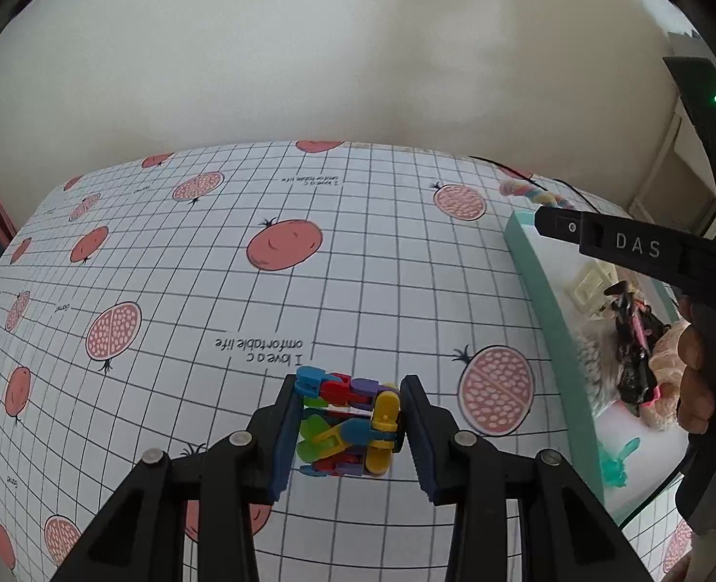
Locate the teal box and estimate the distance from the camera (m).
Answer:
[552,313], 0.202 m

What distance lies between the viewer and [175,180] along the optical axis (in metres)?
0.345

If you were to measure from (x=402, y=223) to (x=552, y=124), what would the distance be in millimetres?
380

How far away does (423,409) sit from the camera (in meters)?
0.087

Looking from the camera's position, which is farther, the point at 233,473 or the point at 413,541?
the point at 413,541

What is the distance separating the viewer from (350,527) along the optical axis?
0.132 meters

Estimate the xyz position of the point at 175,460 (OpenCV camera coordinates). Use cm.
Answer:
(-5.2, 4.8, 6.3)

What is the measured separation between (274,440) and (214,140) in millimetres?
564

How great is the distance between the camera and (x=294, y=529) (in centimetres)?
12.9

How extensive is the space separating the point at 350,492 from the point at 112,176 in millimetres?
611

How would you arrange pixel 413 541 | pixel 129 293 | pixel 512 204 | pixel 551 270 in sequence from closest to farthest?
pixel 413 541 < pixel 129 293 < pixel 551 270 < pixel 512 204

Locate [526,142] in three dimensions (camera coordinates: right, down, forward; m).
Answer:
(0.296, -0.264, 0.414)

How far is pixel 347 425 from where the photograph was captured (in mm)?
91

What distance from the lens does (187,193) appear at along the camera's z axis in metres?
0.322

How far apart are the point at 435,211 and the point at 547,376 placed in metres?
0.198

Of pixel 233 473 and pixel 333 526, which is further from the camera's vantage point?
pixel 333 526

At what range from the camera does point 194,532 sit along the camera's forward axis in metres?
0.117

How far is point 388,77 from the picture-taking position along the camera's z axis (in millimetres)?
371
